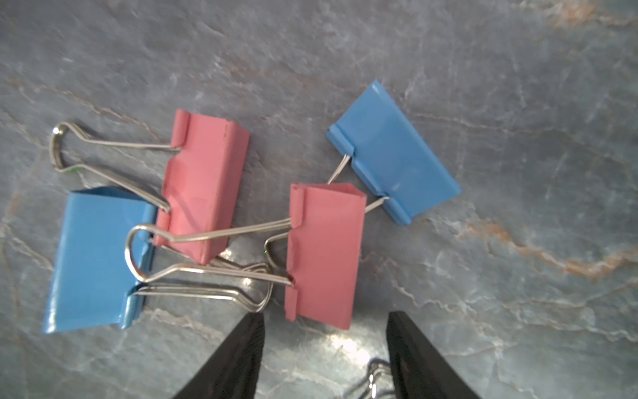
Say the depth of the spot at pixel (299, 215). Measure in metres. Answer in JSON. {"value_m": 0.082}
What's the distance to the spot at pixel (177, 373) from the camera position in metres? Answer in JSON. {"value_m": 0.106}
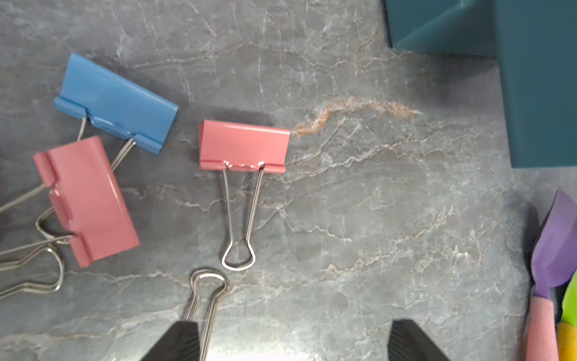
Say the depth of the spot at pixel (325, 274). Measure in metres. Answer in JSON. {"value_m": 0.209}
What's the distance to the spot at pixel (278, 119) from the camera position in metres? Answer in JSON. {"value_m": 0.200}
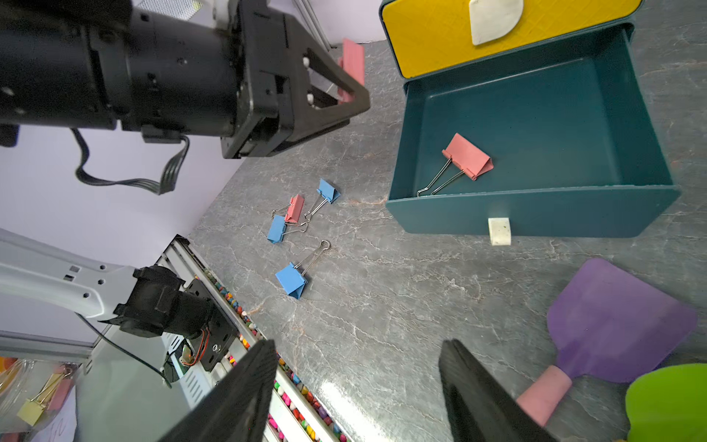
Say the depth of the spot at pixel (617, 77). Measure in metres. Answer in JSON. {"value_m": 0.234}
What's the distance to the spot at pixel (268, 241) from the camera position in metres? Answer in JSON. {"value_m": 0.479}
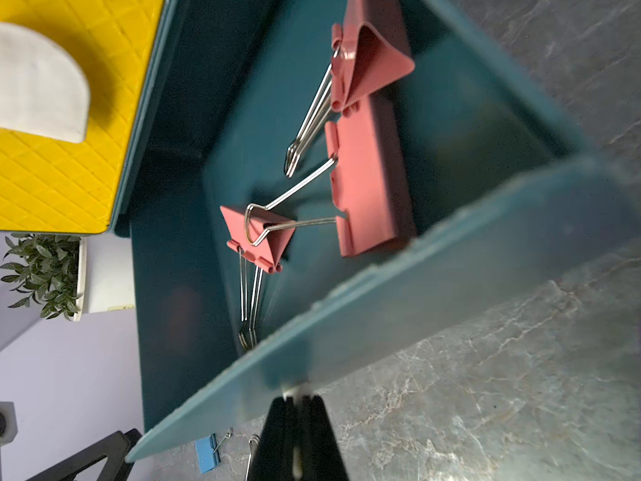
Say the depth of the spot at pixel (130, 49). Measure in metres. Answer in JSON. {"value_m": 0.105}
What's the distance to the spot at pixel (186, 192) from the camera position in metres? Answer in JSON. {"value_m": 0.201}
